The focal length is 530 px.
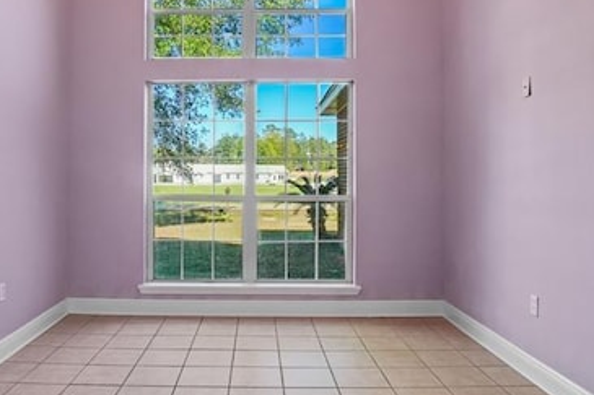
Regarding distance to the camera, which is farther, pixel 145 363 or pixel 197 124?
pixel 197 124

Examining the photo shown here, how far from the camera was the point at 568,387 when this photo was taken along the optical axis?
8.78 ft

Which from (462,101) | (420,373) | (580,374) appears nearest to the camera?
(580,374)

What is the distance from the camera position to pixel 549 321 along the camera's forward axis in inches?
112

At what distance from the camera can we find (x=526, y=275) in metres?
3.04

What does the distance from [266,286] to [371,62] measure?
1.94 metres

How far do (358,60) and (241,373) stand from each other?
8.07 ft

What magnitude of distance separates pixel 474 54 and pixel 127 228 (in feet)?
9.19

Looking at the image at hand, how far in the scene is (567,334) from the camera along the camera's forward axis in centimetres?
269

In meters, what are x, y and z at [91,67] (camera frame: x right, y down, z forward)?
(-1.61, -1.02, 3.93)

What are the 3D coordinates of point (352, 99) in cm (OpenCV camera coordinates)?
(42, -78, 417)

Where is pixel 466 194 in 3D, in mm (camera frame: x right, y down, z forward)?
(1155, -33, 3790)

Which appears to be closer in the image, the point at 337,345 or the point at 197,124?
the point at 337,345

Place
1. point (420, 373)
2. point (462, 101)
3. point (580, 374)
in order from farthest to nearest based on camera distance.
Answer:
point (462, 101), point (420, 373), point (580, 374)

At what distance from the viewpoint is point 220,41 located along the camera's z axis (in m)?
4.12

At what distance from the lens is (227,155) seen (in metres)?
4.20

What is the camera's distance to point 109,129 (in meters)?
3.97

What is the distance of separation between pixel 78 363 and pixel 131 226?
124 cm

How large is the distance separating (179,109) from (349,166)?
1428 millimetres

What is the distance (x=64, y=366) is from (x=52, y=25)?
7.63 feet

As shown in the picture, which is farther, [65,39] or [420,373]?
[65,39]

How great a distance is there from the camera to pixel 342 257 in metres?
4.29

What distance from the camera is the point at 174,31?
13.4 ft
